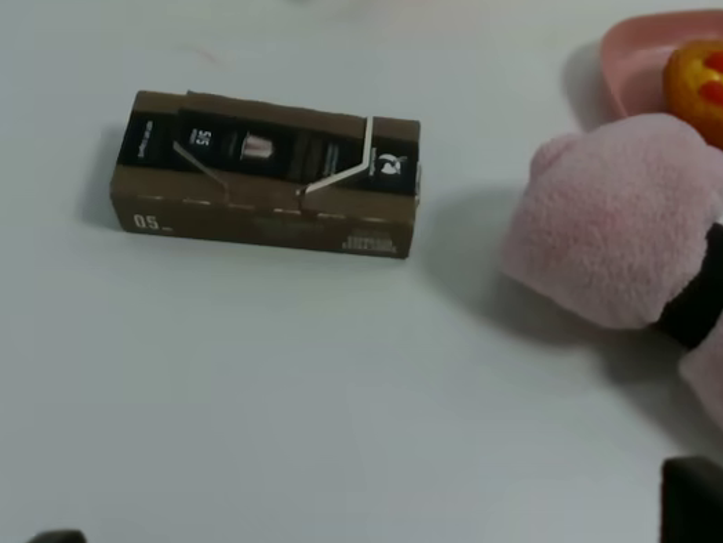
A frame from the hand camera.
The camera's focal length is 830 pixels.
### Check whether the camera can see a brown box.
yes

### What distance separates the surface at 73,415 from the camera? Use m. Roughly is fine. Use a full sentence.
The surface at 73,415 lies at roughly 0.39 m from the camera.

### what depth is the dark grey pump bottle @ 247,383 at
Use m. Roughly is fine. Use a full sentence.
I can't tell, because I don't see any dark grey pump bottle.

